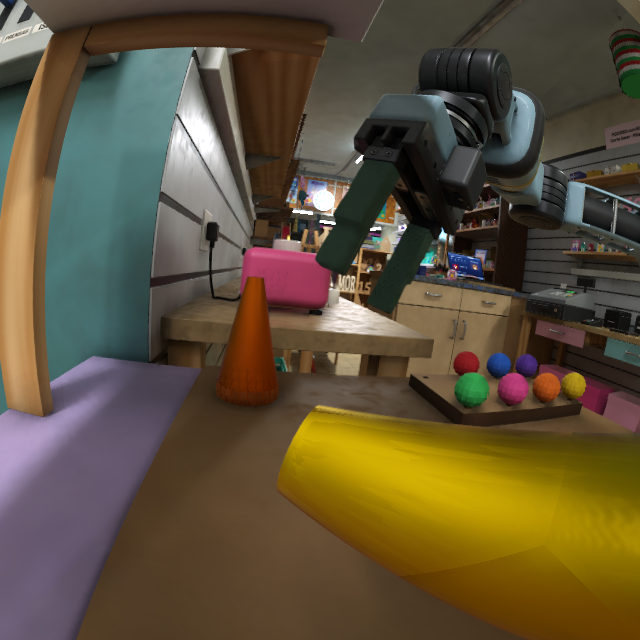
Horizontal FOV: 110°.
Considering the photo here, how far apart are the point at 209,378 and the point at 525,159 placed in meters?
0.40

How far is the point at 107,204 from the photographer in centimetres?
33.7

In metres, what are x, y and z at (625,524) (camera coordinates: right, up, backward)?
(0.034, -0.023, -0.021)

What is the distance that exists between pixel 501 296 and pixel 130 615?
2.50 meters

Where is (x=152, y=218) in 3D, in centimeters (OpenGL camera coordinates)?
(-20.1, 12.2, -35.1)

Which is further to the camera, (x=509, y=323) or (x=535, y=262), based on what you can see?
(x=535, y=262)

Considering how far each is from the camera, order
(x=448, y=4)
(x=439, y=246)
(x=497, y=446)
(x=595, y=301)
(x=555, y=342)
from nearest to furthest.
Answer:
(x=497, y=446) < (x=448, y=4) < (x=595, y=301) < (x=555, y=342) < (x=439, y=246)

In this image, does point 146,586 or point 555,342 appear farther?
point 555,342

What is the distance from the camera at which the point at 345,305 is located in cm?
83.9

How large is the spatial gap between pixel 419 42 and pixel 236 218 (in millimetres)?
1993

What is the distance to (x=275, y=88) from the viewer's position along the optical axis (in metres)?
0.68

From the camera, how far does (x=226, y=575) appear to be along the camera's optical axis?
0.10 meters

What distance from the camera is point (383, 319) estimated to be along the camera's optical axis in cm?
64.8

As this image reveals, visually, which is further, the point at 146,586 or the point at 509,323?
the point at 509,323

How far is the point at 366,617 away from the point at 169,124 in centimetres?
47.7

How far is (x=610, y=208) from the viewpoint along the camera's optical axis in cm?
36.4

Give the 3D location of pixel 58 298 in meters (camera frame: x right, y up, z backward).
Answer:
(-0.345, 0.028, -0.343)

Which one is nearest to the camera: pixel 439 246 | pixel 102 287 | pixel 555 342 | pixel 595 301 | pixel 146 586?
pixel 146 586

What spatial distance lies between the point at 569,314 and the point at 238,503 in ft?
7.22

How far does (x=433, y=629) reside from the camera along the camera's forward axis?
81mm

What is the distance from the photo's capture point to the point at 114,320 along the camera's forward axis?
1.188 ft

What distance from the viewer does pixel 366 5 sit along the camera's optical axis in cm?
15.4

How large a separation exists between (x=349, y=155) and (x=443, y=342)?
3646mm
